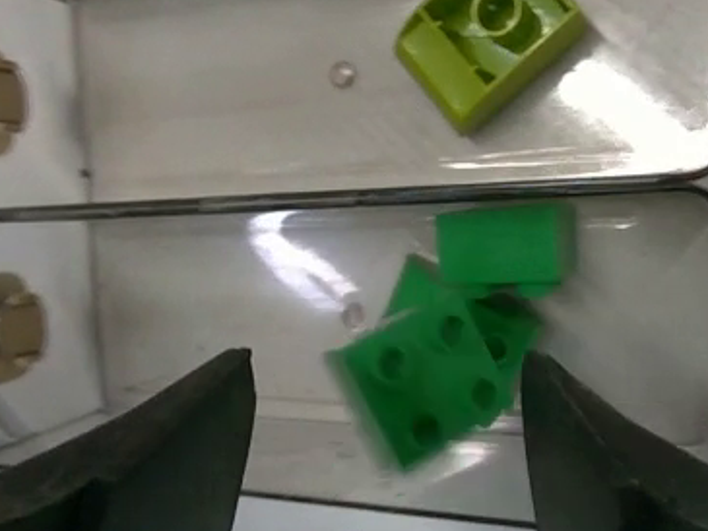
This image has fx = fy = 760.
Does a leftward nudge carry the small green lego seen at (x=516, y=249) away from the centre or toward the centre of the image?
toward the centre
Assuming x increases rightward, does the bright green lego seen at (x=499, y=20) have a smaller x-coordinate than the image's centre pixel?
no
